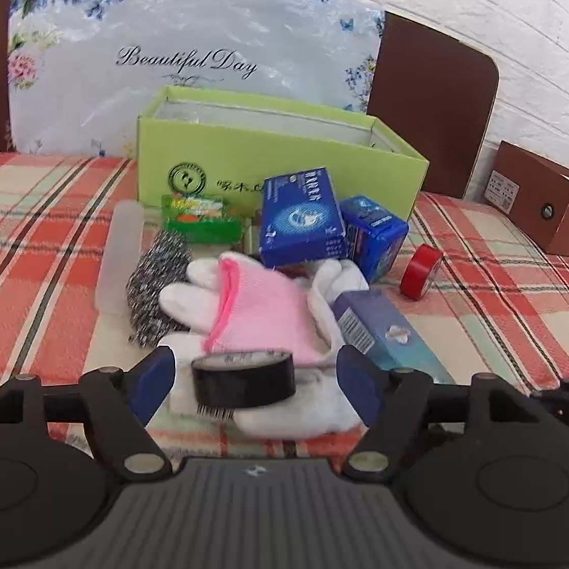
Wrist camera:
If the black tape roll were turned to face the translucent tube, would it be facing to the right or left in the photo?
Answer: left
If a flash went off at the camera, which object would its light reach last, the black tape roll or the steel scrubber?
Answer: the steel scrubber
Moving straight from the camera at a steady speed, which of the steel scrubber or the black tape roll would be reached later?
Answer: the steel scrubber
